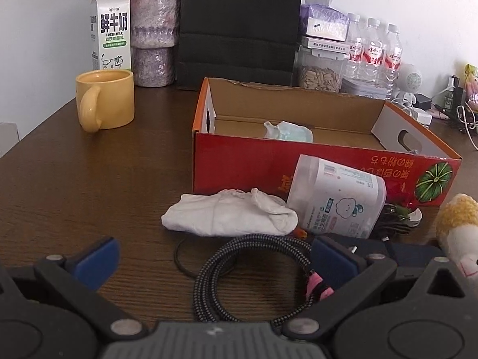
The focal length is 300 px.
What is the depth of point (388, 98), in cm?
70.9
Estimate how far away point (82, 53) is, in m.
0.722
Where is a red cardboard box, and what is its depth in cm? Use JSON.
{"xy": [366, 134], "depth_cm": 49.9}
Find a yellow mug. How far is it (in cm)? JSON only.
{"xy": [104, 92], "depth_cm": 41.1}
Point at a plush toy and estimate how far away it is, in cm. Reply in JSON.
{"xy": [465, 222], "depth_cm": 20.8}
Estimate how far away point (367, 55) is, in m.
0.658
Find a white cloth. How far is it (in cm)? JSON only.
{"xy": [227, 213], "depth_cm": 24.9}
